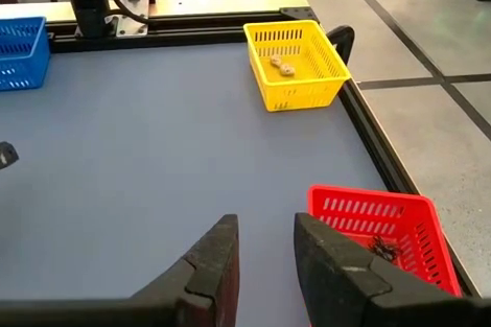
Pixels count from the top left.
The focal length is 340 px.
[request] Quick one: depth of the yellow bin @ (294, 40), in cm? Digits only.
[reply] 53.5
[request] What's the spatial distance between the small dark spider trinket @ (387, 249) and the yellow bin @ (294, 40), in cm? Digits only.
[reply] 35.8
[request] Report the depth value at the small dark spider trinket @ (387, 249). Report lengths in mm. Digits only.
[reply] 327
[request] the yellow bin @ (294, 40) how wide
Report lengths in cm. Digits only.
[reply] 11.8
